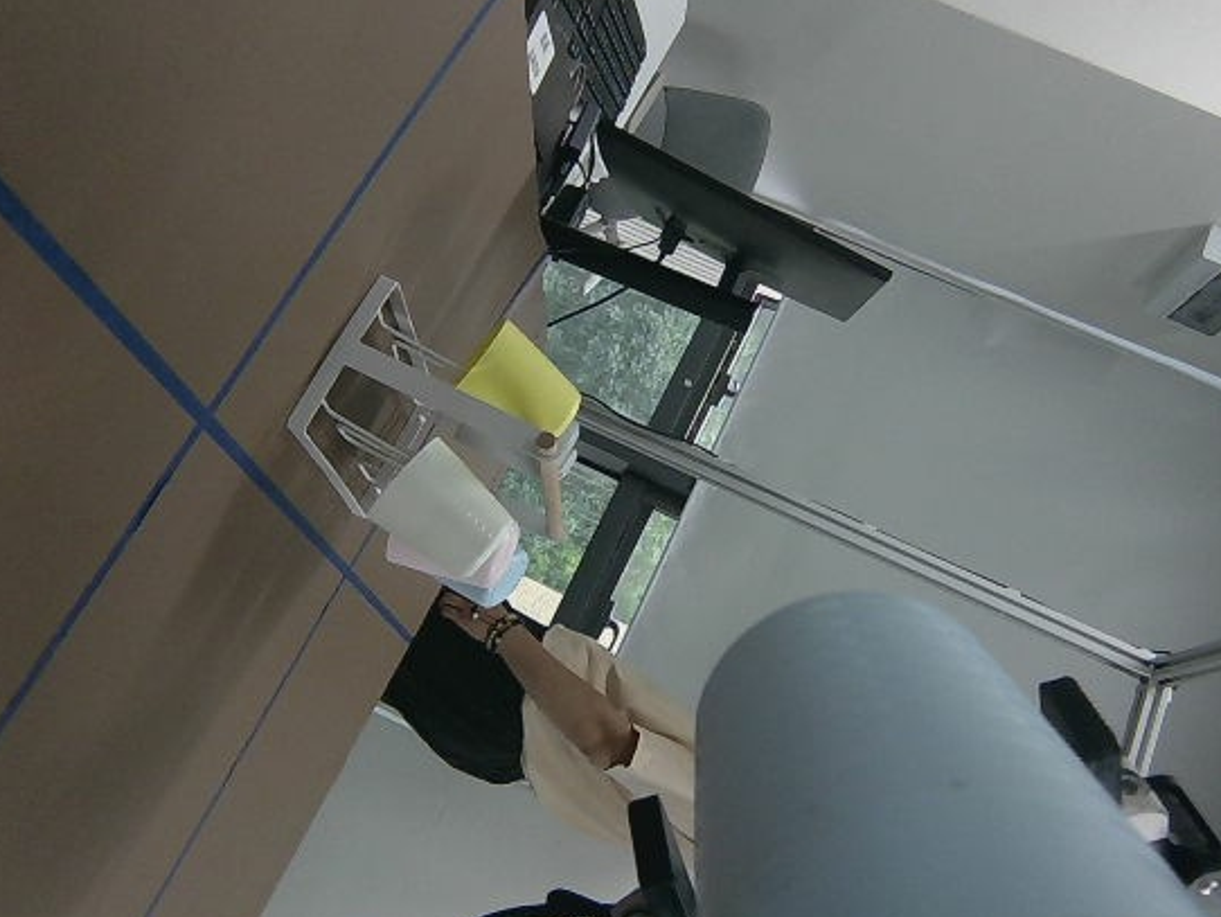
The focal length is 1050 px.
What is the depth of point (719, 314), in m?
1.250
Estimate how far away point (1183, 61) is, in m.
2.149
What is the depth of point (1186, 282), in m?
2.504
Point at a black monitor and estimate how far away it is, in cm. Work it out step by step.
Position in the image: (764, 246)
Edges: (611, 177), (862, 306)
Size in pixels = sqrt((862 - 611)**2 + (306 - 177)**2) = 282 px
Actual size ~ 31.2 cm
Depth = focal length * actual size / size in pixels = 1050 * 31.2 / 282 = 116.2 cm
